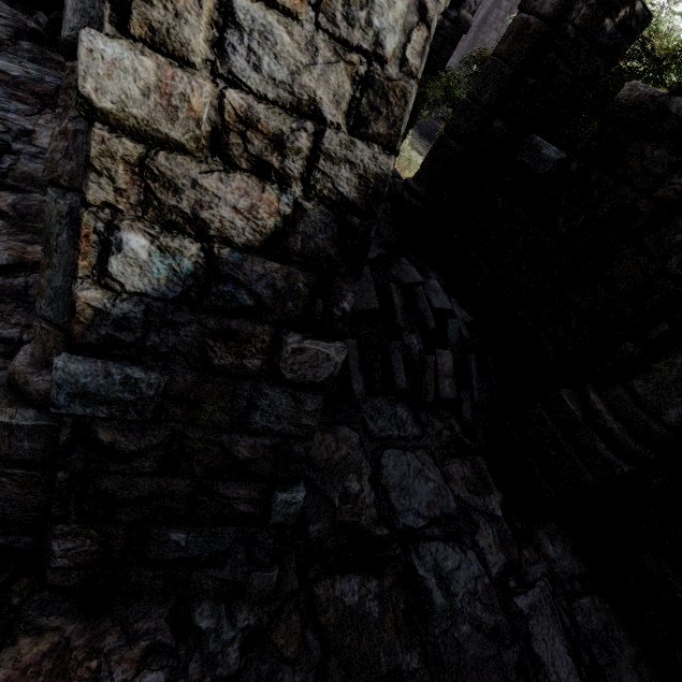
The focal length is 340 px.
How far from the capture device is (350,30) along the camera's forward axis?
150 centimetres

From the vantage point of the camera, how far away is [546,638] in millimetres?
3191

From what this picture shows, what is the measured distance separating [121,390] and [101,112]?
1194mm

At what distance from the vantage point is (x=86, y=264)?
151 centimetres

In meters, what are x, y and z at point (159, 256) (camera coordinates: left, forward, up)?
(0.83, 1.57, 0.39)

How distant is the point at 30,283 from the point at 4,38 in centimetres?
629

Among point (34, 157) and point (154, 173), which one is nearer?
point (154, 173)

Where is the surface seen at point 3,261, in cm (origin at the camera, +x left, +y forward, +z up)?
(313, 319, 74)

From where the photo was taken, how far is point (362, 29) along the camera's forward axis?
151 centimetres

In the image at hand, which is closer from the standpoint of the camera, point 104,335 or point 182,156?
point 182,156

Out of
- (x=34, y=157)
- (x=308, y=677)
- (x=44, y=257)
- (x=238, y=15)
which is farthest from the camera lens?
(x=34, y=157)

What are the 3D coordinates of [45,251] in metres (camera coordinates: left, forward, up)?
(1.54, 1.79, 0.46)

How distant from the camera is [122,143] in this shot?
142 centimetres

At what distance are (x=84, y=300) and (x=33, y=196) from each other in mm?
3625

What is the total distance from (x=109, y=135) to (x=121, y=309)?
2.37ft

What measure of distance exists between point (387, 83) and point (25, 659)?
3.37 metres

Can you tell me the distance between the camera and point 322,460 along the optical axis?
10.9 ft

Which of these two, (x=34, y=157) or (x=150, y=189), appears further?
(x=34, y=157)

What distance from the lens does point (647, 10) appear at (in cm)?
502

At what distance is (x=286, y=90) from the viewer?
1.51 m

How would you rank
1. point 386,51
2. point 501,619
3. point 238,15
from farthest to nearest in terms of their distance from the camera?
point 501,619, point 386,51, point 238,15

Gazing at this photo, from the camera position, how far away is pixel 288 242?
5.58ft

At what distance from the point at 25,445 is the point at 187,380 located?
94 centimetres
